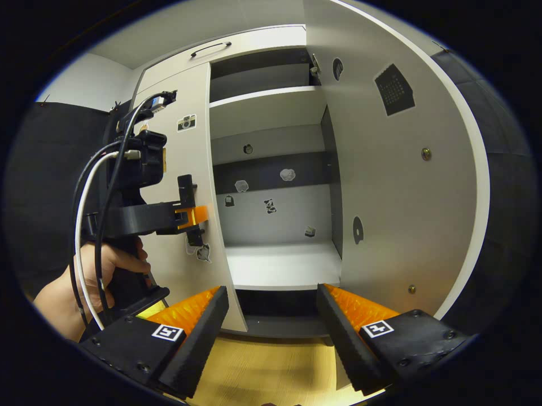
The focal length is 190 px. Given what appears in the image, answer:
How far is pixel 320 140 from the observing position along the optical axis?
22.03 inches

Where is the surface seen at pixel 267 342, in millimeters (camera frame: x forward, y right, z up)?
(407, -10, -496)

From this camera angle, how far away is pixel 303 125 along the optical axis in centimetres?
56.2

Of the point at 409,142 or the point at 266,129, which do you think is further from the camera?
the point at 266,129

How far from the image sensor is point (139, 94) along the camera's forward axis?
333 mm

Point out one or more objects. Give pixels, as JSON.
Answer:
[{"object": "dark handle", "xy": [227, 44]}]

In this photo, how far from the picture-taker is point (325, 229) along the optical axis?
59.1cm

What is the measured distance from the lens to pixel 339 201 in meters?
0.430

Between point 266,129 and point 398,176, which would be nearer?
point 398,176

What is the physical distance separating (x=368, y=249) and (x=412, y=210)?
4.09 inches

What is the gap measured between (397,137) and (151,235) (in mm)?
497

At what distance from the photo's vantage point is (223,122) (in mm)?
460

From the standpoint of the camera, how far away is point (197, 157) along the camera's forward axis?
1.062ft

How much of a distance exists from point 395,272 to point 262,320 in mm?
461

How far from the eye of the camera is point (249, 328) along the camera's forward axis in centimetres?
39.1

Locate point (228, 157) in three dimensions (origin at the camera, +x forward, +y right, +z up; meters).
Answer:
(0.618, -0.152, 0.188)

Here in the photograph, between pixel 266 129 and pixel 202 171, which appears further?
pixel 266 129

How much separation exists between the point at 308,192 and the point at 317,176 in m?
0.069
